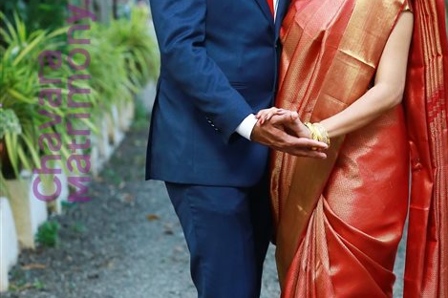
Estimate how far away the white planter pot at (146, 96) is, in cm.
1303.1
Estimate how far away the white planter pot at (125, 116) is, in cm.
1105.5
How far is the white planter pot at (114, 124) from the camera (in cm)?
993.8
